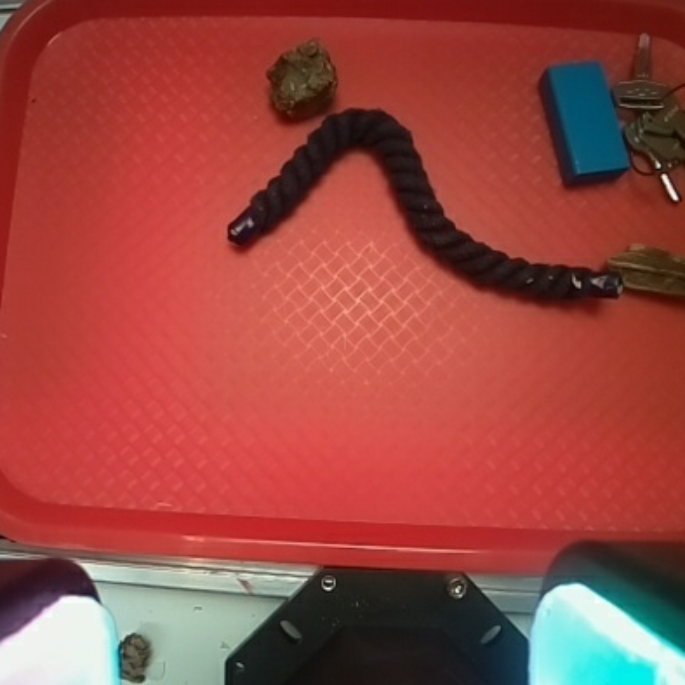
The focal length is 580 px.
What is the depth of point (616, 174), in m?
0.282
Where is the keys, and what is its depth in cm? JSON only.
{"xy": [670, 127], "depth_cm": 28.5}
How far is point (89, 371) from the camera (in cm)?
28.8
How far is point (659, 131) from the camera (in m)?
0.285
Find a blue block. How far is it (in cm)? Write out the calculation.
Position in the image: (585, 120)
Edge pixels: (552, 129), (616, 113)
Apparent span = √((616 − 552)² + (129 − 113)²) = 66 px
True span ≈ 3.3 cm
Depth = focal length × true span / apparent span = 580 × 3.3 / 66 = 29.0 cm
